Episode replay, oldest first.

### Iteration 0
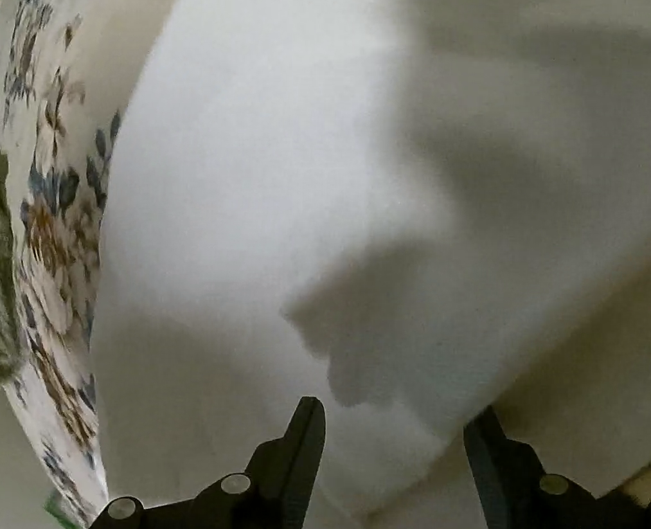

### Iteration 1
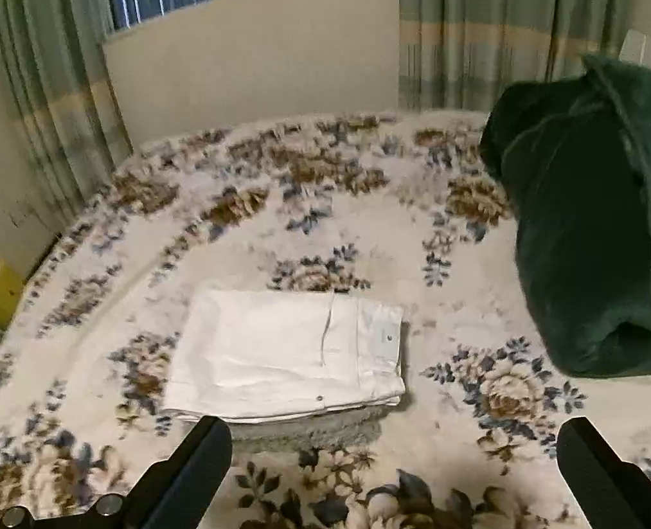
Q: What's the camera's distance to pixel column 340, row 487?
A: 399 millimeters
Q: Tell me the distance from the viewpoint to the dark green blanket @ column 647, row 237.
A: 373 millimeters
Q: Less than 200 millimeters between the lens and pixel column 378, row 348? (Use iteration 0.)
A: yes
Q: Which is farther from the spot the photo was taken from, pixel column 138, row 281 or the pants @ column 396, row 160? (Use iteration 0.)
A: pixel column 138, row 281
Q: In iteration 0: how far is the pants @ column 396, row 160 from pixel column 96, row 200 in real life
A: 211 millimeters
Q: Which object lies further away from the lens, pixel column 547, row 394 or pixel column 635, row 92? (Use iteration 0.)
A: pixel column 547, row 394
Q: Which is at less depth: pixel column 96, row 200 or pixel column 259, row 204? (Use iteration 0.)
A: pixel column 259, row 204
